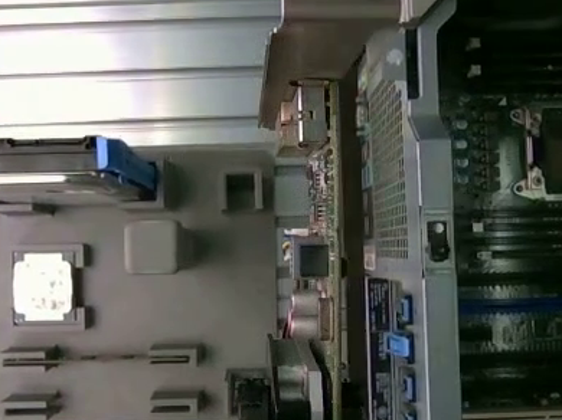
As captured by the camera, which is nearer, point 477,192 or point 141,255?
point 141,255

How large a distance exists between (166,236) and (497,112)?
27.7 centimetres

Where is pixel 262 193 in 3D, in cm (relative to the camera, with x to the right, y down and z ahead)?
(-1.4, -1.2, 44.1)

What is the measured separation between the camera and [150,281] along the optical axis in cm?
43.4

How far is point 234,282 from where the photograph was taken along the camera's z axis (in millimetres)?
436

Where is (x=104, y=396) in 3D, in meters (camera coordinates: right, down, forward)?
(-0.136, 0.144, 0.426)

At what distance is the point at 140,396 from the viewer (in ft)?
1.401

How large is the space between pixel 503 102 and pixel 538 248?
11.3cm

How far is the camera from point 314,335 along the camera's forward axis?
0.144 metres

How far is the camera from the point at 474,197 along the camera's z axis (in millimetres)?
430

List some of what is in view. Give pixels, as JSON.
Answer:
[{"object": "gpu", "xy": [313, 258]}]

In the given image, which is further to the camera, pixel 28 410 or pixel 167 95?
pixel 167 95

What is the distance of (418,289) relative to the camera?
283 mm

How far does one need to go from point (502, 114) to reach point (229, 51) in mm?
215

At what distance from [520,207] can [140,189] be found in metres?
0.279

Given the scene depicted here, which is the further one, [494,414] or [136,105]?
[136,105]

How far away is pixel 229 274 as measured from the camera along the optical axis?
43.6 centimetres

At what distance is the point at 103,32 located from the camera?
452 mm
